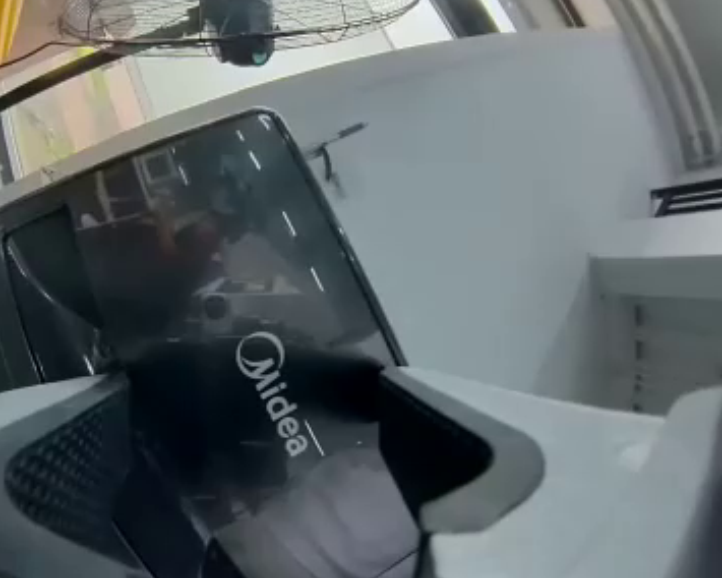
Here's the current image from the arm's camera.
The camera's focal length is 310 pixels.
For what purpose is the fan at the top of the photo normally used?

It is normally used to circulate air and cool people or a room.

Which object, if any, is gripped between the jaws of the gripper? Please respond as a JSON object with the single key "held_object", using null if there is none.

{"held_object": null}

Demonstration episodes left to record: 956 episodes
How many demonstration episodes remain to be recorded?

There are 956 episodes left to record.

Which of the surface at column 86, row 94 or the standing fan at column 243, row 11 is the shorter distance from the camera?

The standing fan at column 243, row 11.

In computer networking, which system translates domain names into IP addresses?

The Domain Name System (DNS)

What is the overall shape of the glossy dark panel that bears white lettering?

Rectangular with rounded corners

